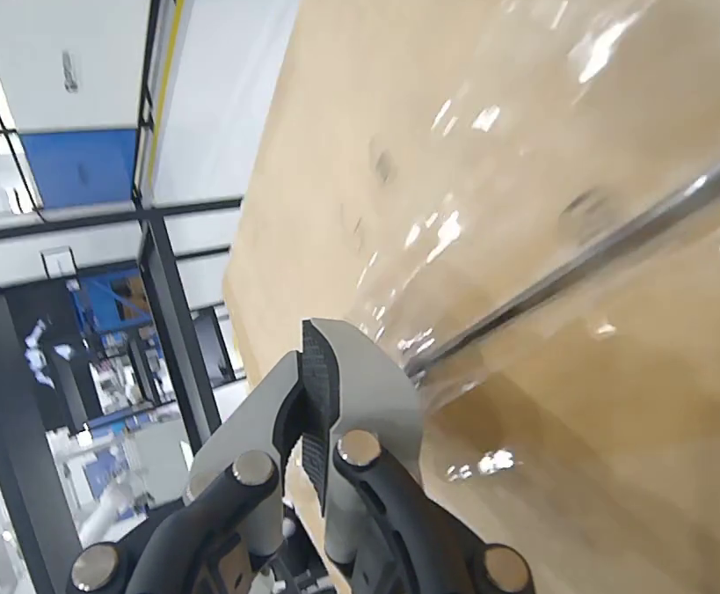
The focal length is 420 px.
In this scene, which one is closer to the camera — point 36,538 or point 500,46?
point 500,46

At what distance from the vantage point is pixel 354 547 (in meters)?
0.08

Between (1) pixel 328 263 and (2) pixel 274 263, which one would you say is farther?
(2) pixel 274 263

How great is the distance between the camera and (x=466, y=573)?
6.4cm

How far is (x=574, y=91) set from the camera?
3.00 inches

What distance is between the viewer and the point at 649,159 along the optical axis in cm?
6.9

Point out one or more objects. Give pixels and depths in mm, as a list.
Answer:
- box (559, 59): 77 mm

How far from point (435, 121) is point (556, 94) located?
0.095 ft

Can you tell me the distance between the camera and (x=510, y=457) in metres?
0.10

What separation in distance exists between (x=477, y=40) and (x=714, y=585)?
0.352ft

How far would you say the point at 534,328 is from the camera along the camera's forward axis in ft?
0.30

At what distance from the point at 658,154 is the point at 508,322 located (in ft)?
0.14

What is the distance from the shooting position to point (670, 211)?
68 millimetres

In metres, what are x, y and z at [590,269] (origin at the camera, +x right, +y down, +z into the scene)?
(0.041, -0.004, 0.079)

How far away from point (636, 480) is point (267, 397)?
7.8 cm

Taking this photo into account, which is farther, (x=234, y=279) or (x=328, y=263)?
(x=234, y=279)

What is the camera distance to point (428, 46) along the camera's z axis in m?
0.10

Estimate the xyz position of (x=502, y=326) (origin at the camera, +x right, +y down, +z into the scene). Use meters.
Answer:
(0.031, 0.008, 0.098)
